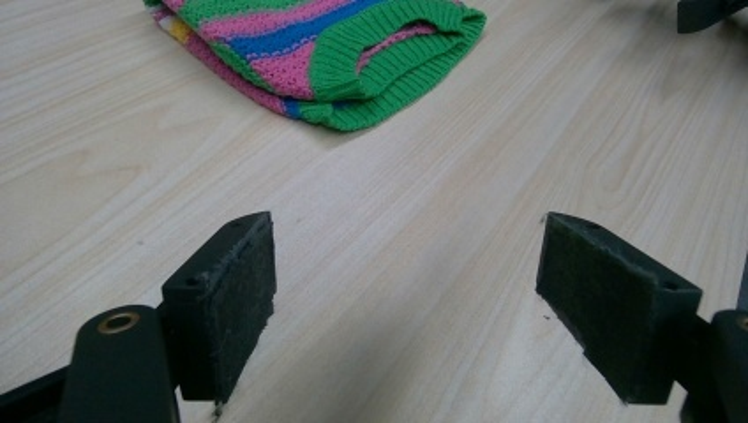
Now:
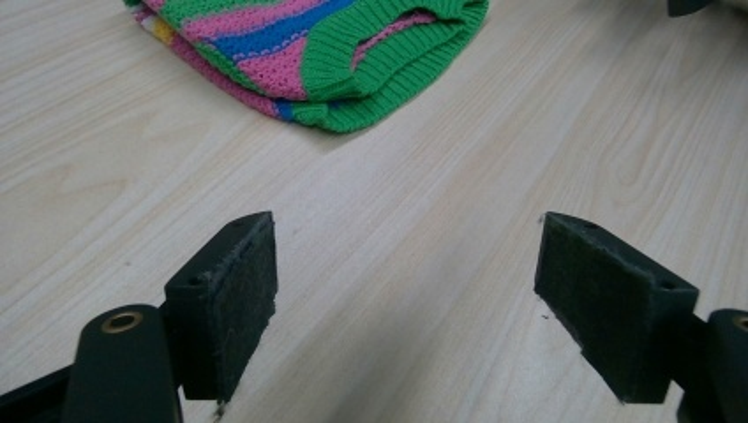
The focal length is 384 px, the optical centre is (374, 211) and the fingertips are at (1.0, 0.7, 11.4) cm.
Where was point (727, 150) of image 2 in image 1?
[705, 163]
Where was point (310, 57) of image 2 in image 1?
[317, 60]
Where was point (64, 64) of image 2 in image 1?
[85, 57]
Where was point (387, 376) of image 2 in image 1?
[376, 365]
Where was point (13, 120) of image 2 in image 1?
[35, 107]
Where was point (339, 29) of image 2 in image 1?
[346, 35]
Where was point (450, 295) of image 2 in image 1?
[442, 284]
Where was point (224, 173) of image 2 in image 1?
[234, 164]
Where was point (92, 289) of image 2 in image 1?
[106, 265]
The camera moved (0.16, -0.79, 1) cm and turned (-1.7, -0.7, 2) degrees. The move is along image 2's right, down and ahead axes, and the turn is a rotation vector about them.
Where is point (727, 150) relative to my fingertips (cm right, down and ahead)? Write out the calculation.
Match in image 1: (705, 163)
Lens distortion: small
Without the rotation = (705, 163) rotated by (1.7, 0.7, -2) degrees = (713, 139)
Shift in x = 713 - 727 = -14 px
Pixels from centre = 713 - 374 = 339 px
Depth = (focal length * move right - pixels from centre * move ahead) / shift = (384 * 0.16 - 339 * 1) / (-14) = (61.44 - 339) / (-14) = -277.56 / (-14) = 19.8 cm
Right of the camera: about 18.4 cm
Down from the camera: about -3.2 cm
From the fingertips = (right, down, depth) - fingertips = (18.4, -3.2, 19.8) - (1.0, 0.7, 11.4) = (17.4, -3.9, 8.4) cm
Would the fingertips close on that exact spot? no
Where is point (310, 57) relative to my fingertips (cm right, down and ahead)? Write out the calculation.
Match in image 1: (317, 60)
Lens distortion: small
Without the rotation = (317, 60) rotated by (1.7, 0.7, -2) degrees = (316, 49)
Shift in y = 49 - 57 = -8 px, too small to triangulate
Depth: about 17.6 cm
Right of the camera = (x - centre x) * depth / focal length = (310 - 374) * 17.6 / 384 = -2.9 cm
Down from the camera = (y - centre y) * depth / focal length = (57 - 211) * 17.6 / 384 = -7.1 cm
From the fingertips = (right, down, depth) - fingertips = (-2.9, -7.1, 17.6) - (1.0, 0.7, 11.4) = (-3.9, -7.8, 6.2) cm
Would the fingertips close on that exact spot? no
